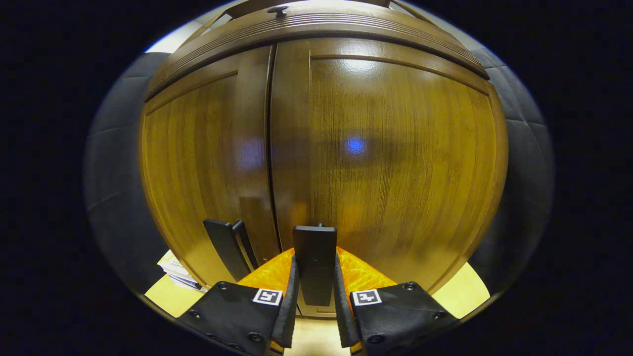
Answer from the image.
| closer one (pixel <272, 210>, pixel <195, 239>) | Pixel <272, 210>. |
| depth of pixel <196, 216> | 5.8 inches. |
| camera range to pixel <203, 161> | 4.9 inches. |
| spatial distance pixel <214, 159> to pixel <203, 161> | 0.6 inches. |
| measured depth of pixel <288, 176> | 4.8 inches. |
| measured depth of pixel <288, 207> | 5.1 inches. |
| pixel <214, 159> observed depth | 4.9 inches. |
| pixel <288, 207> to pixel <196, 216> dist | 5.0 inches. |
